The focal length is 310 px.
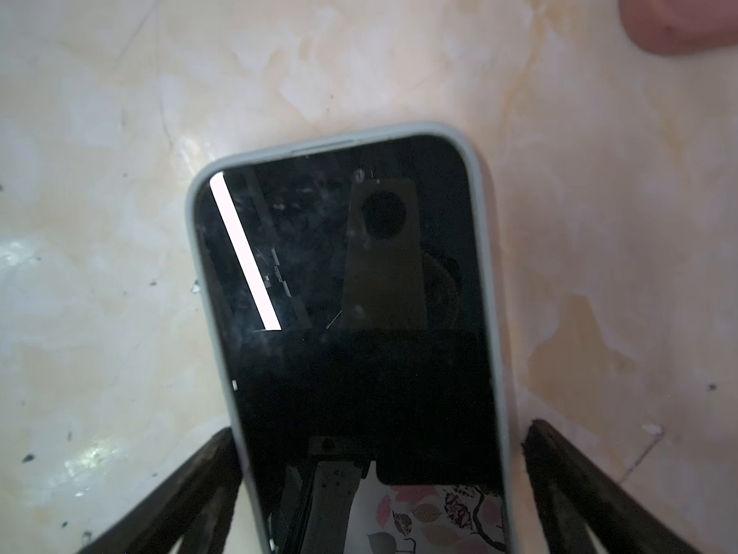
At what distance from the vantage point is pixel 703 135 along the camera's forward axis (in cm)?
8.1

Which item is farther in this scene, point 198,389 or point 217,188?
point 198,389

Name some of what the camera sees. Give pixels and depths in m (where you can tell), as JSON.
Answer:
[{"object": "black phone", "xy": [350, 297], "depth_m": 0.081}, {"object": "pale grey phone case", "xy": [491, 287]}]

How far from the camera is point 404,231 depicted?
7.8 cm

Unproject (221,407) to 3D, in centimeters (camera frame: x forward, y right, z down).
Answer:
(9.8, -4.5, 3.7)

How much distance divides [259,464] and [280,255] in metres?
0.055

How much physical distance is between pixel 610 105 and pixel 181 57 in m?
0.118

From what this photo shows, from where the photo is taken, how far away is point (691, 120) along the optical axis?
81mm

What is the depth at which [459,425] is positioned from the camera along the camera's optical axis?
86mm

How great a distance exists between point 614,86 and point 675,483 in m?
0.116

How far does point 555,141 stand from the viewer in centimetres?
8.3

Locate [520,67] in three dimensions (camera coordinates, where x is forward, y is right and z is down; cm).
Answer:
(8.0, 4.1, -5.3)

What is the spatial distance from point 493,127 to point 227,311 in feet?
0.280

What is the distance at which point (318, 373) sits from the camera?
0.085 m

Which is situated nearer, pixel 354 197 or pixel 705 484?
pixel 354 197

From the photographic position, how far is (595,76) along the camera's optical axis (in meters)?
0.080

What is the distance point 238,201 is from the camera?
77 millimetres
